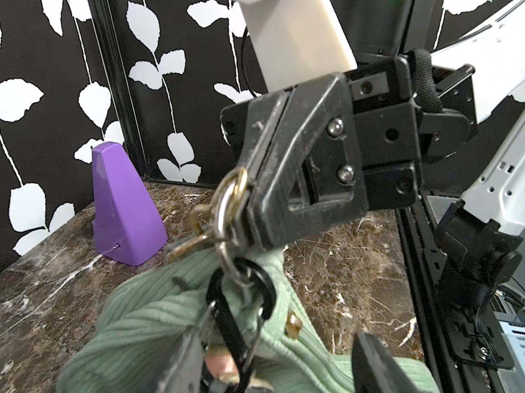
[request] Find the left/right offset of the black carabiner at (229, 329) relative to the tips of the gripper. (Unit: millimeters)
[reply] Left 14 mm.
